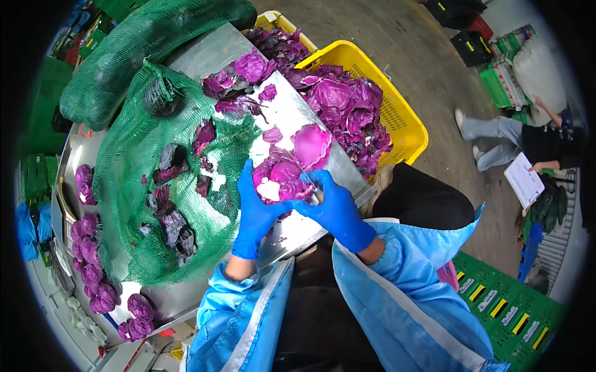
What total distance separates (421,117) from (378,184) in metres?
1.100

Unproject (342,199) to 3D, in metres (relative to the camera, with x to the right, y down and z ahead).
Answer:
(0.066, 0.026, 0.330)

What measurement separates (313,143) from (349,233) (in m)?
0.217

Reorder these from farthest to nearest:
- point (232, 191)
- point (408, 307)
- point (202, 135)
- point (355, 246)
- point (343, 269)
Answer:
1. point (202, 135)
2. point (232, 191)
3. point (355, 246)
4. point (343, 269)
5. point (408, 307)

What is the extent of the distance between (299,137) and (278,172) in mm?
114

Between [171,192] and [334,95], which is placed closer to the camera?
[171,192]

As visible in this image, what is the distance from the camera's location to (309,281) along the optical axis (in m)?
0.297

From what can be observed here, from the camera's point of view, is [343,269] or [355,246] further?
[355,246]

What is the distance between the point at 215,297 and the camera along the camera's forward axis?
11.07 inches

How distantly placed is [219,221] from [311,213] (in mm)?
253

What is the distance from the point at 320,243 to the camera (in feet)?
1.367

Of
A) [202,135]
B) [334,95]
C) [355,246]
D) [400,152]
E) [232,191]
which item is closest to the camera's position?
[355,246]

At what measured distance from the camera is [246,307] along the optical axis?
0.756ft

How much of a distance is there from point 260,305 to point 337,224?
0.591ft

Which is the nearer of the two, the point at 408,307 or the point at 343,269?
the point at 408,307

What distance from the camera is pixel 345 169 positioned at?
466 mm

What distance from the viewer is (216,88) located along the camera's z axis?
1.372ft

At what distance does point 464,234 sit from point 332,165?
1.111 ft

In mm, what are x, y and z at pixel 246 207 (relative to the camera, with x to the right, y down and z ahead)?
(-110, 42, 347)

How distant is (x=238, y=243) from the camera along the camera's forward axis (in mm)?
324

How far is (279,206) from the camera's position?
0.341m

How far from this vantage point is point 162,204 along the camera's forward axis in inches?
16.78

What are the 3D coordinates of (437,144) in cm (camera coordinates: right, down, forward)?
(111.6, -34.0, 129.3)
